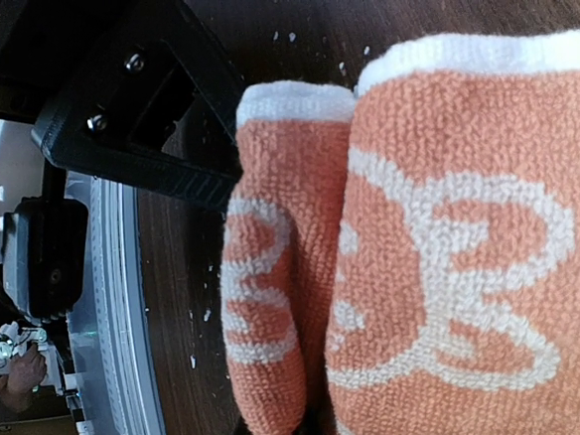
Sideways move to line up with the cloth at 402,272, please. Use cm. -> right: 2.2
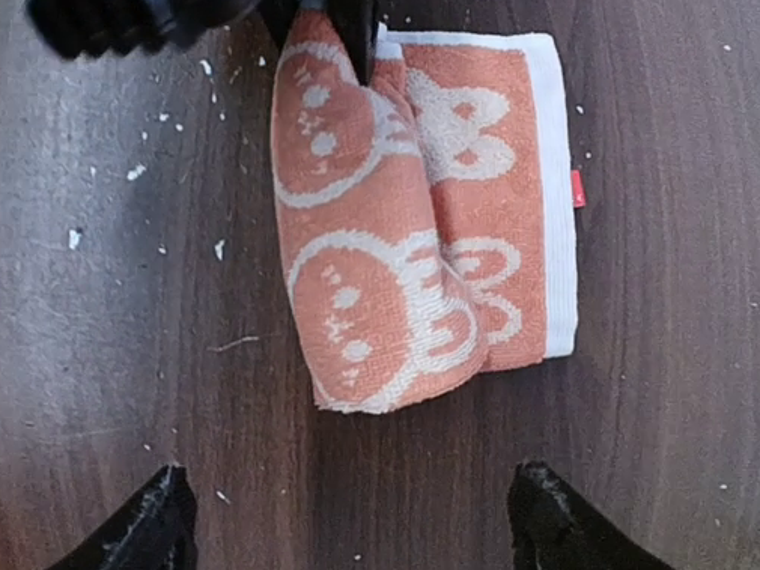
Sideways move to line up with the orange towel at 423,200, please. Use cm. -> right: 1.9
